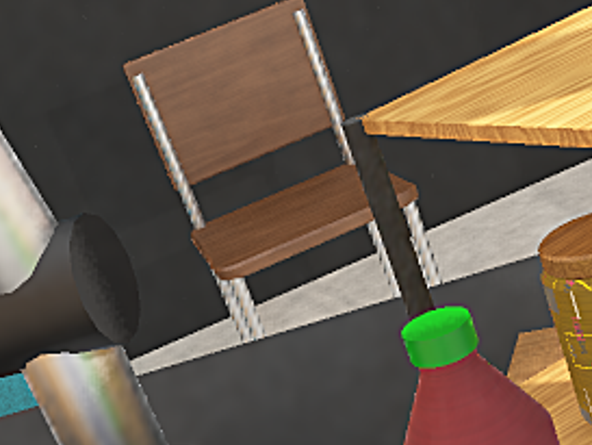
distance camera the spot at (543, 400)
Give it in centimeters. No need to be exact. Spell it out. Seventy-six centimetres
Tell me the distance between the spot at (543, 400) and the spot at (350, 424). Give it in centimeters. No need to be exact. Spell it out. Sixteen centimetres
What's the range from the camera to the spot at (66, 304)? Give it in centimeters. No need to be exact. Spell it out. Seventy-one centimetres
